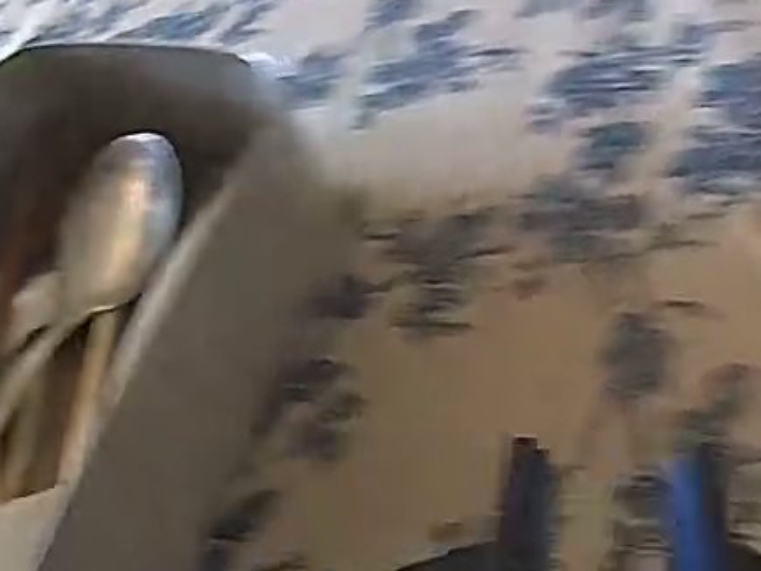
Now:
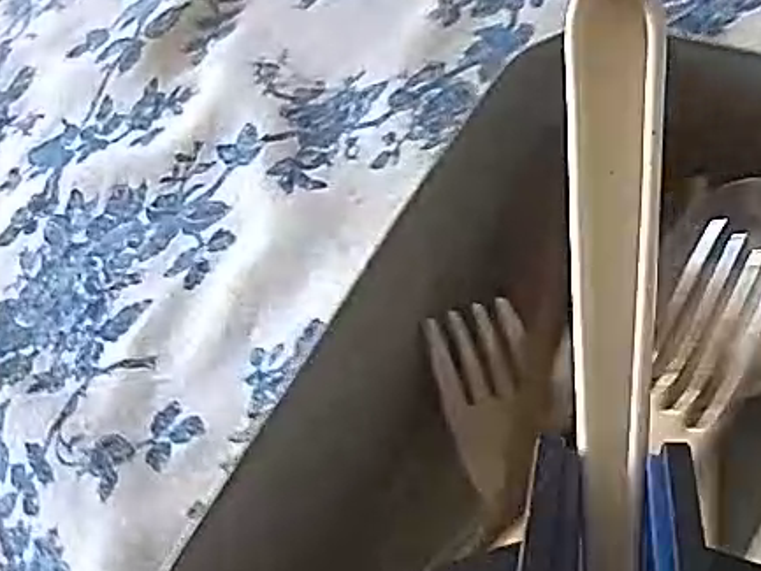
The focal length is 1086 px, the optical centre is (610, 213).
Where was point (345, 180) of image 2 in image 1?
out of view
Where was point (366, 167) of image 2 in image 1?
out of view
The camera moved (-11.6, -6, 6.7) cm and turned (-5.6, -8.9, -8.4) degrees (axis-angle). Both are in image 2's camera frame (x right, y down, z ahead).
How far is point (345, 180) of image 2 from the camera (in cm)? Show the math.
Same point in image 1: out of view, so can't triangulate
Depth ≈ 30.8 cm
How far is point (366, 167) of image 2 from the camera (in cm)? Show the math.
Same point in image 1: out of view, so can't triangulate
Depth ≈ 31.0 cm
